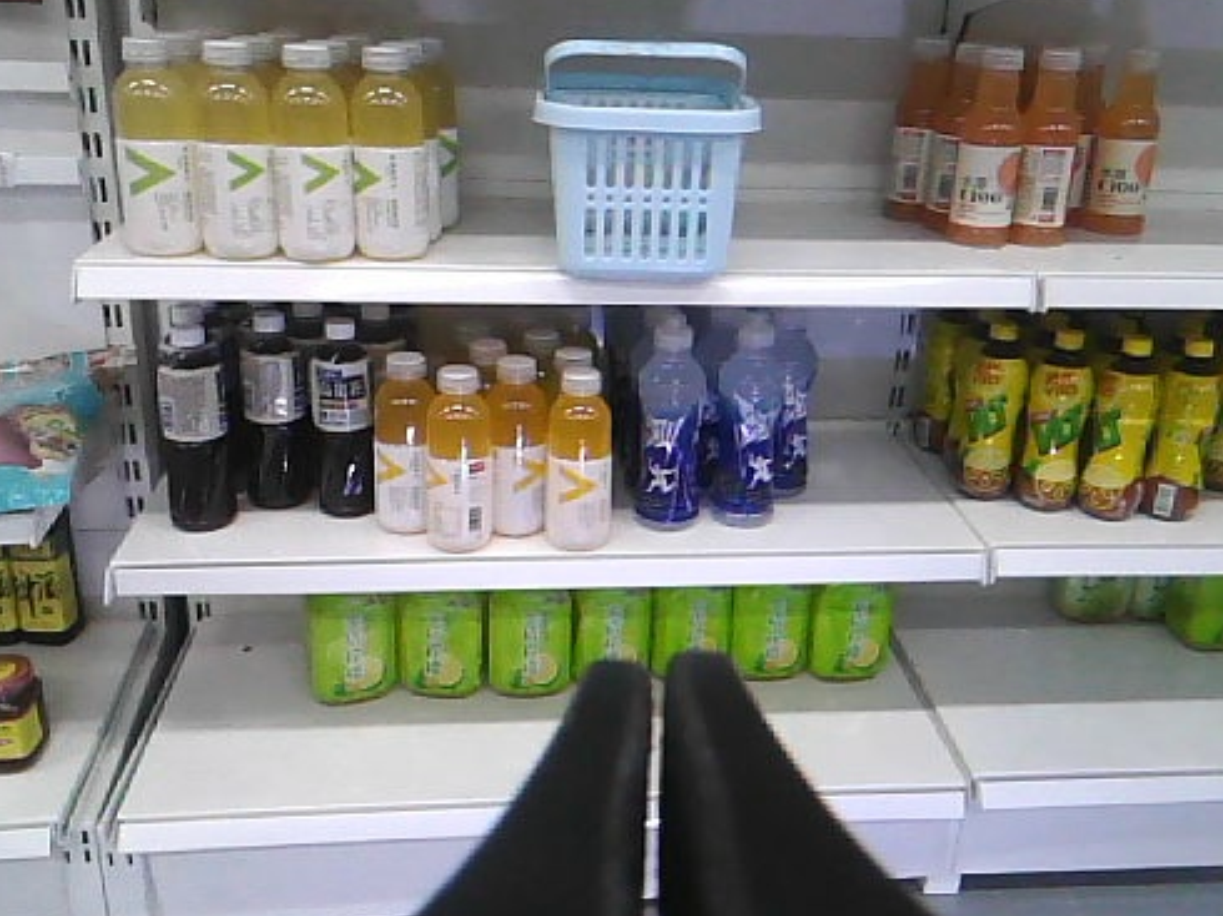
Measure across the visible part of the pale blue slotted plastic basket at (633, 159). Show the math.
Actual size: about 16.6 cm
Opposite edges: (549, 157), (741, 163)
Size in the image = sqrt((741 - 549)^2 + (163 - 157)^2) = 192 px
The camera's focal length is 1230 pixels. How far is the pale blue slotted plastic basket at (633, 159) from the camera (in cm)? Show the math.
Distance from the camera = focal length * actual size / size in the image = 1230 * 16.6 / 192 = 106.3 cm
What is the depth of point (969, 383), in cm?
139.8
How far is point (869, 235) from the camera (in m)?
1.32
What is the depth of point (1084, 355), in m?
1.34
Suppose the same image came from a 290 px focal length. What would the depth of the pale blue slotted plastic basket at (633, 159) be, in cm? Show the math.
Distance from the camera = focal length * actual size / size in the image = 290 * 16.6 / 192 = 25.1 cm
